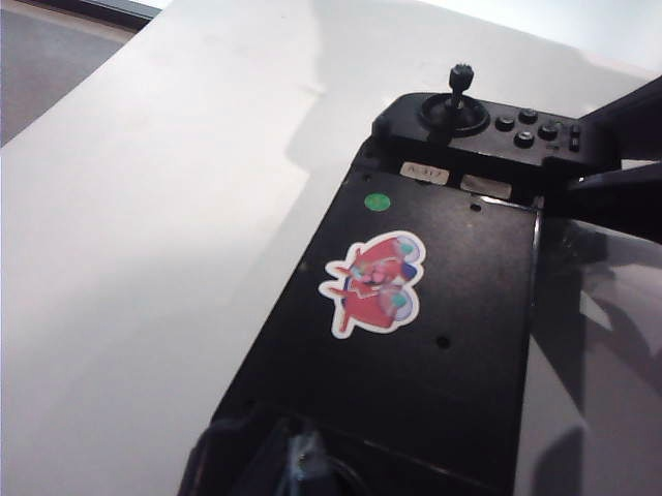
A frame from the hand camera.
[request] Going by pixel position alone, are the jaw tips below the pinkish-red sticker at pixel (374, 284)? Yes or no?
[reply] yes
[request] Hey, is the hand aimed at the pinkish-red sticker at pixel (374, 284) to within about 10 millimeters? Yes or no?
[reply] no
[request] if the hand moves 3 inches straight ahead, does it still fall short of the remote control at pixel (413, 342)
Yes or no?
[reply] no
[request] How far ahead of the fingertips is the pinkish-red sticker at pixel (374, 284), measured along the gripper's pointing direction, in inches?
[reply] 2.8 inches
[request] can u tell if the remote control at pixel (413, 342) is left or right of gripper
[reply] right
